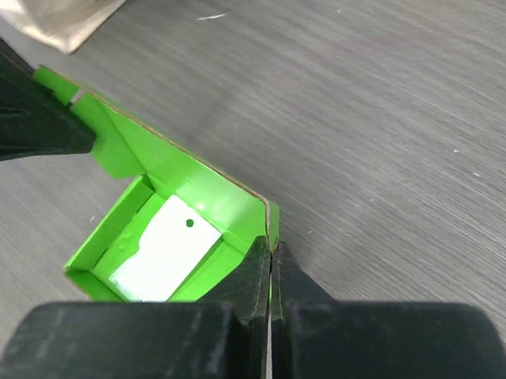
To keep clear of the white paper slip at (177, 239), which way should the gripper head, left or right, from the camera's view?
Right.
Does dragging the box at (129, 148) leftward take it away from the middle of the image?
Yes.
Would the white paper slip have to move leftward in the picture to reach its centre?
No.
